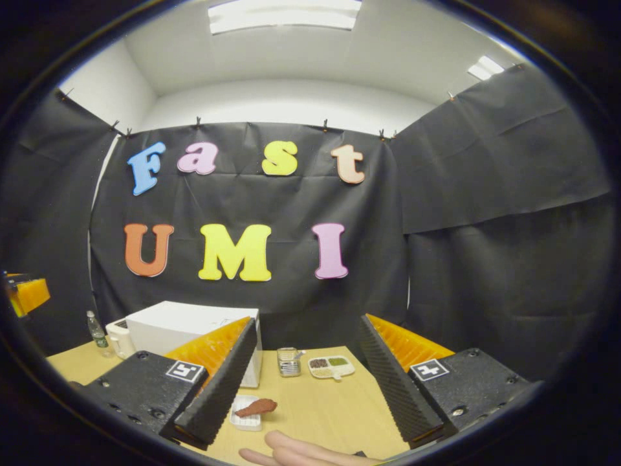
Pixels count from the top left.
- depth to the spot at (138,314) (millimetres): 487
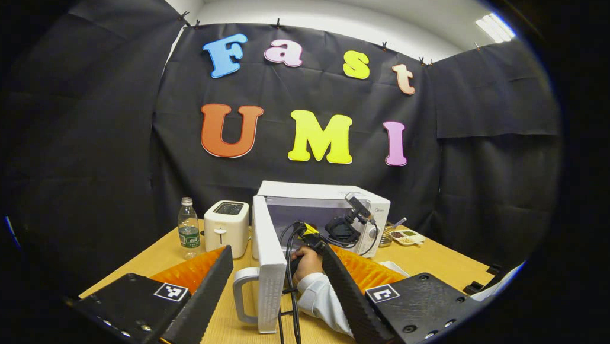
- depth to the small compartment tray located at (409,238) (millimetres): 698
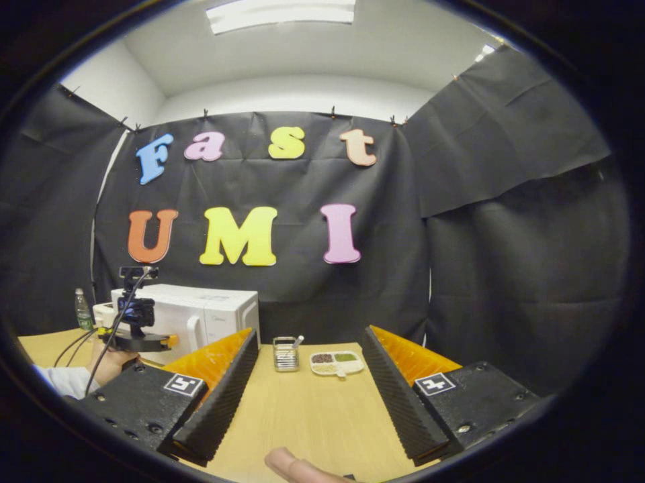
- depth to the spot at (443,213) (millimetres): 892
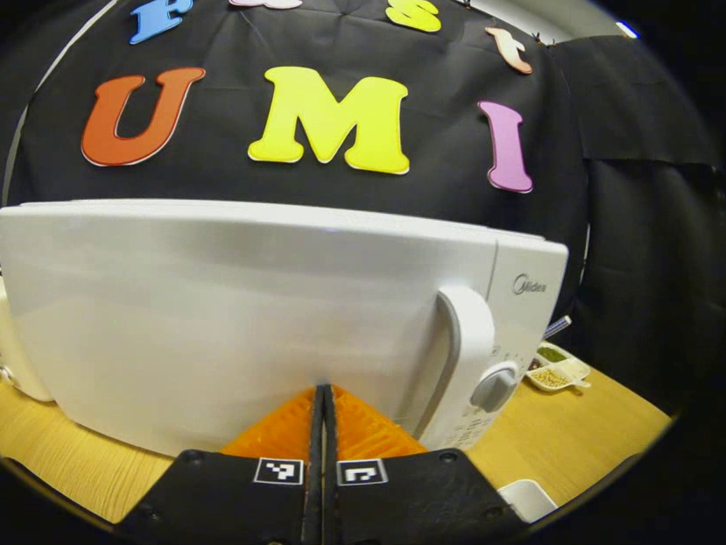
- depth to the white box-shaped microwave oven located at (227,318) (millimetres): 113
